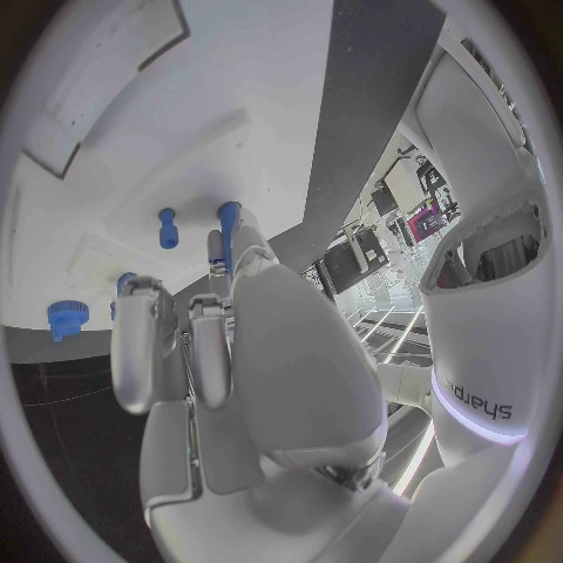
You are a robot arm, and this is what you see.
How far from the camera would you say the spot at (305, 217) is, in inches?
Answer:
roughly 9.1 in
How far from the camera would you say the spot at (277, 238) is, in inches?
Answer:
roughly 9.8 in
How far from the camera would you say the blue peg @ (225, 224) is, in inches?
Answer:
roughly 4.6 in
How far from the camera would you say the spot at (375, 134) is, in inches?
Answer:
roughly 4.8 in
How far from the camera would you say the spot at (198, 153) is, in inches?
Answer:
roughly 2.9 in
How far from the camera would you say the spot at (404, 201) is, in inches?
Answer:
roughly 62.8 in
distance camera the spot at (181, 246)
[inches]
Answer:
roughly 5.3 in
